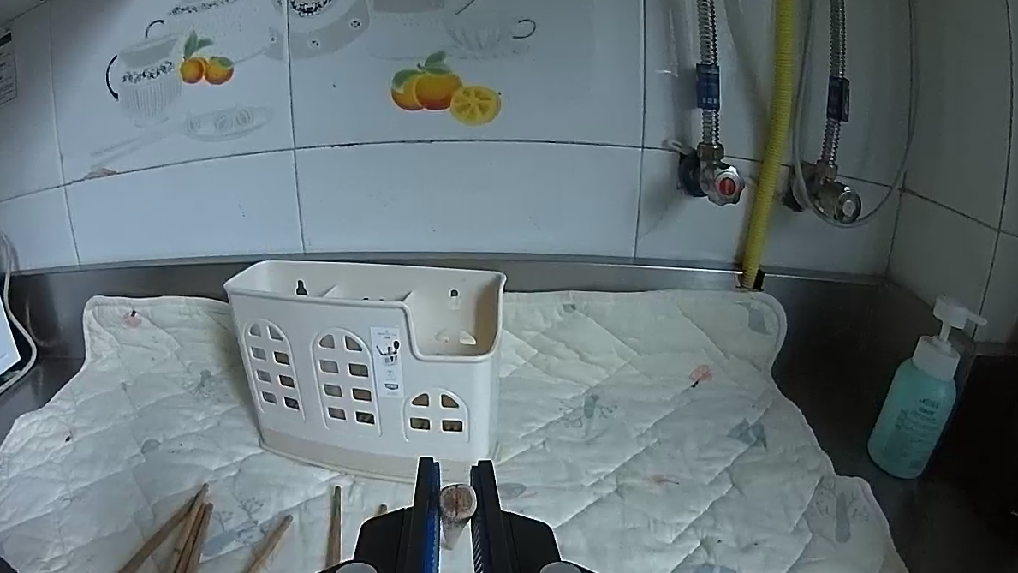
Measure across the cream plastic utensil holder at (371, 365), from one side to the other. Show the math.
Real span ≈ 15.6 cm
Edges: (353, 473), (366, 264)
Apparent span = sqrt((366 - 353)^2 + (473 - 264)^2) = 209 px
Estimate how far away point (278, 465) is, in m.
0.39
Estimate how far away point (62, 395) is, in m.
0.48
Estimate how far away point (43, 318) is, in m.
0.58
